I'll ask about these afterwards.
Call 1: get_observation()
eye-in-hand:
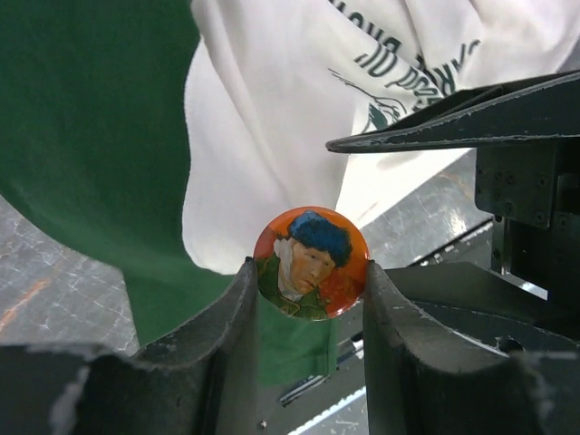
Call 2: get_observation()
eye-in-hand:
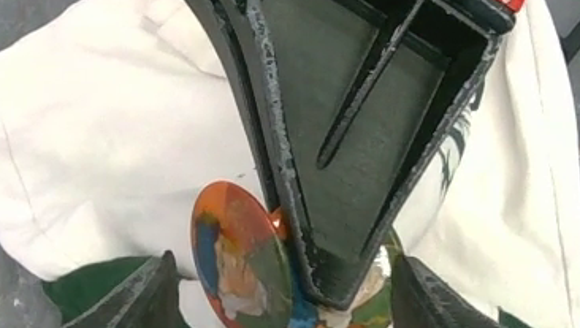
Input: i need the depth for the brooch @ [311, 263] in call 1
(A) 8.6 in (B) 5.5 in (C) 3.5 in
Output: (B)
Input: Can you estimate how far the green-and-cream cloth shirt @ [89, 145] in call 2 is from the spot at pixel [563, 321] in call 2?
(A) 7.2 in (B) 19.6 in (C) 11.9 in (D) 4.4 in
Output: (C)
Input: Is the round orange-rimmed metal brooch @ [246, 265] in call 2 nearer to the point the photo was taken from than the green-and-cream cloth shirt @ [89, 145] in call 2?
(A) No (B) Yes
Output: (B)
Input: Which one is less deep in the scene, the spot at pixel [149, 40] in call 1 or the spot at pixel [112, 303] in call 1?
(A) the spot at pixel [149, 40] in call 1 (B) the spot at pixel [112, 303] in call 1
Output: (A)
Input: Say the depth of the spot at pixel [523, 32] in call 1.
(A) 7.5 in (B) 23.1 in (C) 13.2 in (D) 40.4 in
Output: (C)
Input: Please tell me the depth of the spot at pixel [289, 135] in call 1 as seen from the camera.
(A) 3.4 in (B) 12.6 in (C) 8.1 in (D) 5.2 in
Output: (B)
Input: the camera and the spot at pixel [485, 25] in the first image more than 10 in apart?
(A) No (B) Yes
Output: (B)
